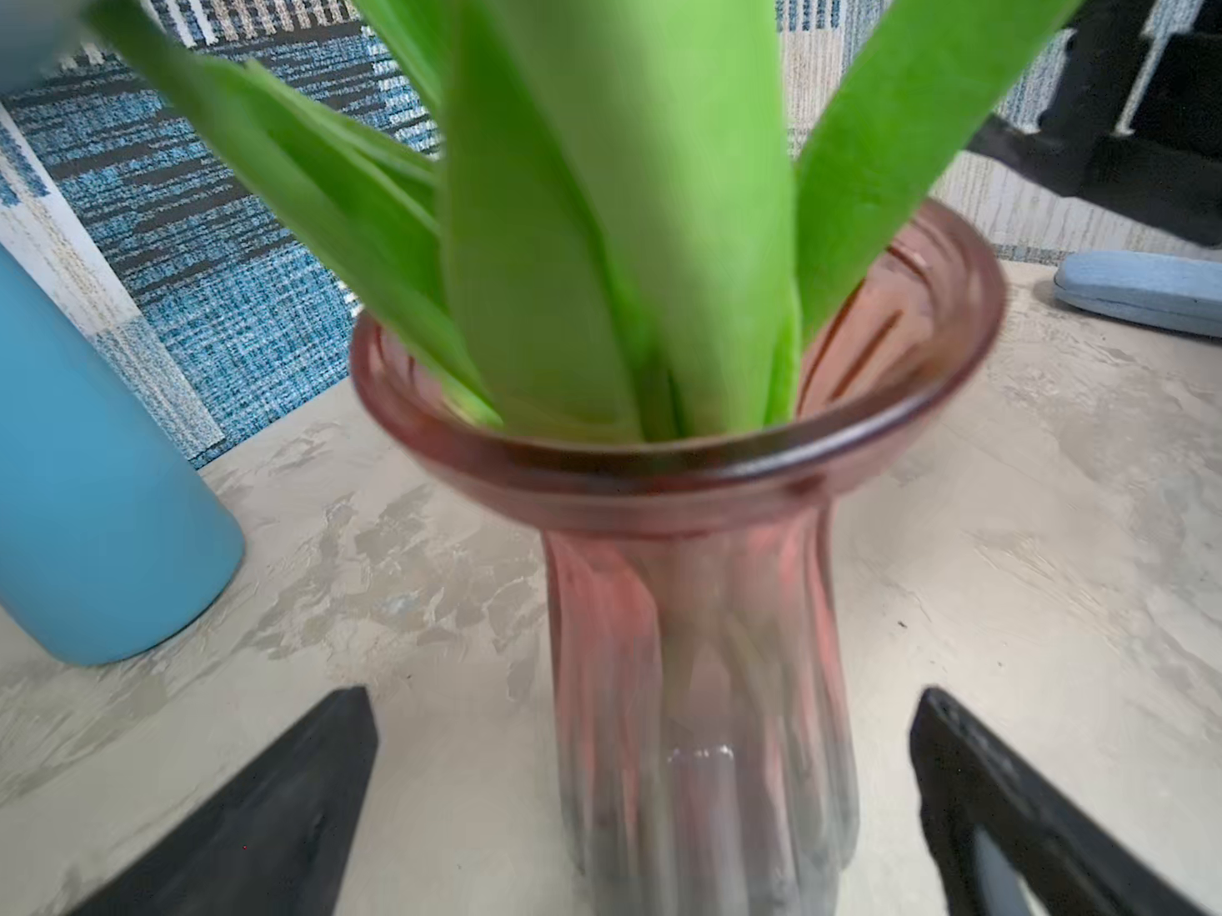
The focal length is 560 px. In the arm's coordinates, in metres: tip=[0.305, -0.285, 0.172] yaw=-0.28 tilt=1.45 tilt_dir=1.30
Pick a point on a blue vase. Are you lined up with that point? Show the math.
Blue vase: pixel (19, 448)
Where the gripper would land, going straight down: (631, 723)
Gap right in the picture ≈ -0.271 m
Gap up in the picture ≈ 0.147 m
Picture right, in the arm's axes = (cos(yaw), sin(yaw)) = (cos(-0.28), sin(-0.28)) = (0.961, -0.276)
Picture up, in the arm's axes = (-sin(yaw), cos(yaw)) = (0.276, 0.961)
Move = gap right * picture right + gap up * picture up = -0.271 * (0.961, -0.276) + 0.147 * (0.276, 0.961) = (-0.220, 0.216) m
Goal = tip + move = (0.305, -0.285) + (-0.220, 0.216) = (0.085, -0.069) m
Distance to move = sqrt((-0.220)^2 + 0.216^2) = 0.308 m
Lined up (within 0.02 m)? 0.308 >= 0.02, so no
